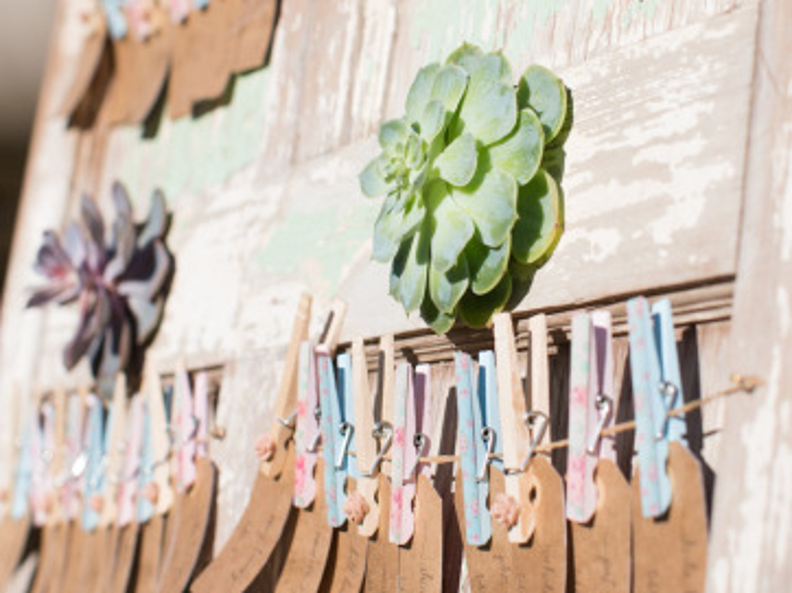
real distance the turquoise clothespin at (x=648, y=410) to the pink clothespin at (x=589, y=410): 3.4 cm
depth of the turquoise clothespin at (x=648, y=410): 73.5 cm
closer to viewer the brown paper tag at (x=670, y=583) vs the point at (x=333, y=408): the brown paper tag at (x=670, y=583)
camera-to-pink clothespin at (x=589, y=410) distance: 76.4 cm
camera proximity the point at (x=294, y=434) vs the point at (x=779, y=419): the point at (x=779, y=419)
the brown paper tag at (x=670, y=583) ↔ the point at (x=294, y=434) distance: 25.0 cm
